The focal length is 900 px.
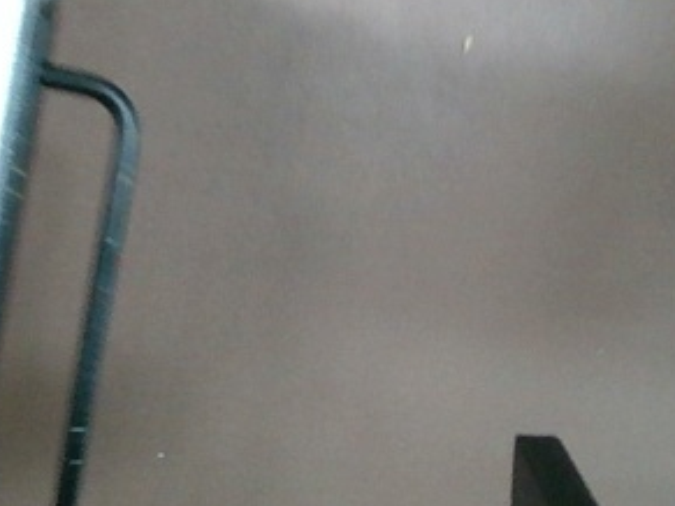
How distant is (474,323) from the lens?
1.434 feet

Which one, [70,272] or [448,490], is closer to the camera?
[70,272]

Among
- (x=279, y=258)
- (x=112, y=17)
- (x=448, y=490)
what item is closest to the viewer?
(x=112, y=17)

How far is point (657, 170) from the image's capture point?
1.463ft

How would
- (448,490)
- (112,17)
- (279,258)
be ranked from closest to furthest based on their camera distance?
(112,17) < (279,258) < (448,490)

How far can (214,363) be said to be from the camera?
41.6cm

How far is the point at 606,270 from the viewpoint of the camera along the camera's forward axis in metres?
0.447

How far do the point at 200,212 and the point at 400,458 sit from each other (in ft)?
0.490

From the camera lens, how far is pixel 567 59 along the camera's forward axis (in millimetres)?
430

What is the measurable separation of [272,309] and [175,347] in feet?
0.154

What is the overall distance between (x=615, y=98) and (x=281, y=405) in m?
0.217

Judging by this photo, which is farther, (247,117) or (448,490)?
(448,490)

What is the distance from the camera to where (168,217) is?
0.404 meters

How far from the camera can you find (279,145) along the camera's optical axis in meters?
0.410

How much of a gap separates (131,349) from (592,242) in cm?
22.5

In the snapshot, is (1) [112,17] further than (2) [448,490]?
No

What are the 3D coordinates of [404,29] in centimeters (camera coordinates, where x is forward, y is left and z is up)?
(41.4, -3.1, 10.5)

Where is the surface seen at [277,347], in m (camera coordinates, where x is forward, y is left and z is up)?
(0.421, 0.028, -0.042)

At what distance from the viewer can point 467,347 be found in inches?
17.23

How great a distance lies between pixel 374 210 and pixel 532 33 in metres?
0.114

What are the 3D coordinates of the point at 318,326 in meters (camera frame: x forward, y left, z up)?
(0.423, 0.009, -0.033)

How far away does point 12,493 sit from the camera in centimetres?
40.6
